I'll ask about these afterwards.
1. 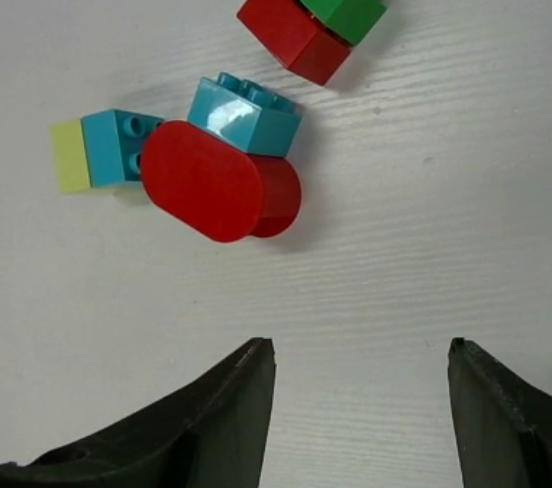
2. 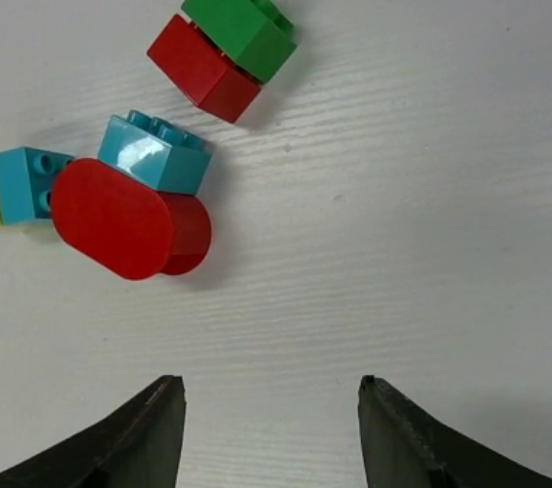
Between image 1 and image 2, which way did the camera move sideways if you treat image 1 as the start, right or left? right
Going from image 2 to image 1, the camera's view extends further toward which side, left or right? left
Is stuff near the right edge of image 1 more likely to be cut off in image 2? no
